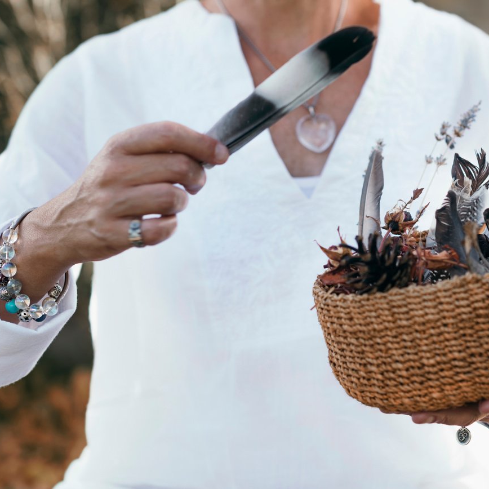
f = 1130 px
Tell me how wide the lavender sprig at (448, 143) is.

roughly 1.6 cm

Ignore everything else; how wide is the gray feather at (372, 194)?

roughly 1.4 cm

